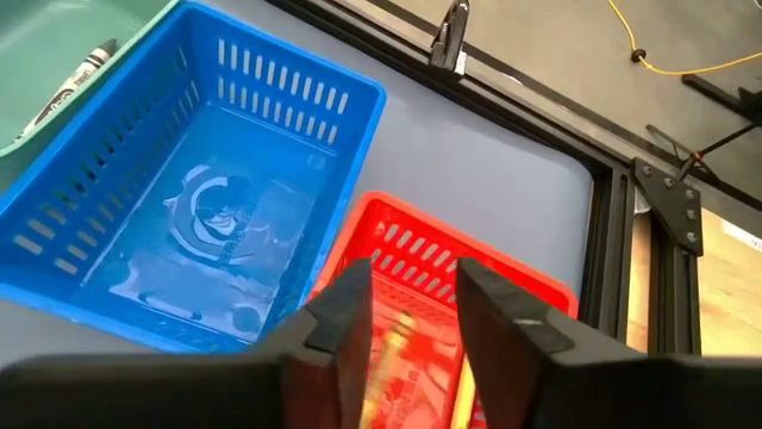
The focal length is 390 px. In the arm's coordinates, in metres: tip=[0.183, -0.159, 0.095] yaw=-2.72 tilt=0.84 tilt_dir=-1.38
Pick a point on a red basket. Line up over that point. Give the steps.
Red basket: at (413, 248)
Spot straight below the gripper: (351, 334)
Error right in the image ~ 0.025 m
Error up in the image ~ 0.039 m
Image right, in the arm's axes = (cos(yaw), sin(yaw)) = (cos(-2.72), sin(-2.72)) = (-0.912, -0.409)
Image up, in the arm's axes = (-sin(yaw), cos(yaw)) = (0.409, -0.912)
Move = error right * image right + error up * image up = 0.025 * (-0.912, -0.409) + 0.039 * (0.409, -0.912) = (-0.007, -0.046) m
Goal = tip + move = (0.183, -0.159) + (-0.007, -0.046) = (0.176, -0.205) m
Length of the move = sqrt((-0.007)**2 + (-0.046)**2) = 0.047 m
Already lined up (within 0.02 m)? 0.047 >= 0.02, so no
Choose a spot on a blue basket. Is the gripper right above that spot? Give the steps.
Blue basket: at (173, 209)
Spot straight below the gripper: (351, 334)
Error right in the image ~ -0.098 m
Error up in the image ~ 0.059 m
Image right, in the arm's axes = (cos(yaw), sin(yaw)) = (cos(-2.72), sin(-2.72)) = (-0.912, -0.409)
Image up, in the arm's axes = (-sin(yaw), cos(yaw)) = (0.409, -0.912)
Move = error right * image right + error up * image up = -0.098 * (-0.912, -0.409) + 0.059 * (0.409, -0.912) = (0.114, -0.014) m
Goal = tip + move = (0.183, -0.159) + (0.114, -0.014) = (0.297, -0.173) m
Length of the move = sqrt(0.114**2 + (-0.014)**2) = 0.115 m
Lined up (within 0.02 m)? 0.115 >= 0.02, so no
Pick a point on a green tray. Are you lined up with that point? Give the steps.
Green tray: at (54, 30)
Spot straight below the gripper: (351, 334)
Error right in the image ~ -0.183 m
Error up in the image ~ 0.162 m
Image right, in the arm's axes = (cos(yaw), sin(yaw)) = (cos(-2.72), sin(-2.72)) = (-0.912, -0.409)
Image up, in the arm's axes = (-sin(yaw), cos(yaw)) = (0.409, -0.912)
Move = error right * image right + error up * image up = -0.183 * (-0.912, -0.409) + 0.162 * (0.409, -0.912) = (0.233, -0.073) m
Goal = tip + move = (0.183, -0.159) + (0.233, -0.073) = (0.416, -0.232) m
Length of the move = sqrt(0.233**2 + (-0.073)**2) = 0.244 m
Lined up (within 0.02 m)? 0.244 >= 0.02, so no
